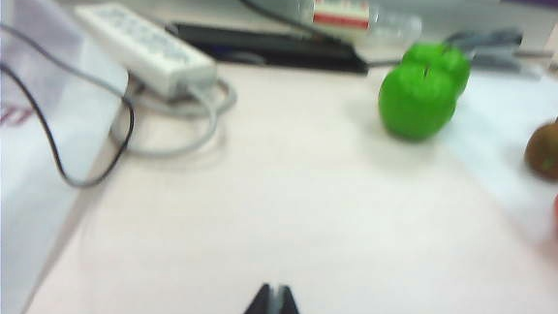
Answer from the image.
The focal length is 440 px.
(1) The green apple near (418, 95) width?
[a] 7.6 cm [b] 3.8 cm [c] 1.9 cm
Solution: a
